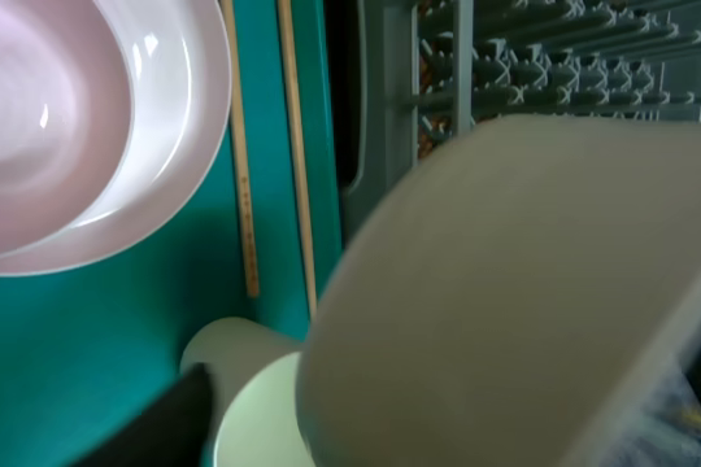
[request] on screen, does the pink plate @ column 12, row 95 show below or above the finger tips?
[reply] above
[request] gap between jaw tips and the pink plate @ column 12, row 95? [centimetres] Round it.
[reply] 18
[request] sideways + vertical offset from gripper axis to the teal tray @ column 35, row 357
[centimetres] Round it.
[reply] left by 13, down by 7
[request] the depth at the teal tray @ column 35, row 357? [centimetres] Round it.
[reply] 21
